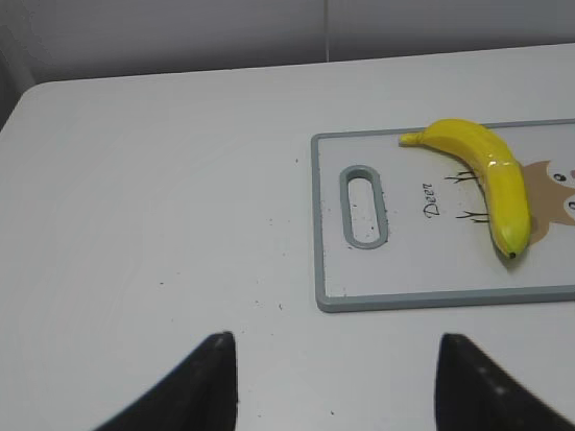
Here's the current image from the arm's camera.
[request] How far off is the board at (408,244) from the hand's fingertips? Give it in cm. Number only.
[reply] 33.4
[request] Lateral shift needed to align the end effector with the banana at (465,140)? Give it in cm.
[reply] 12.9 to the right
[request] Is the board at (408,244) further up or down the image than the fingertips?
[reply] up
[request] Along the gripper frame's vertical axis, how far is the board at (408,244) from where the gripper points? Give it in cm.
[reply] 9.1 down
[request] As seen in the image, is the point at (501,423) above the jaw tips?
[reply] no
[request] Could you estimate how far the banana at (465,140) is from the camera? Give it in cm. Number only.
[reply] 49.3
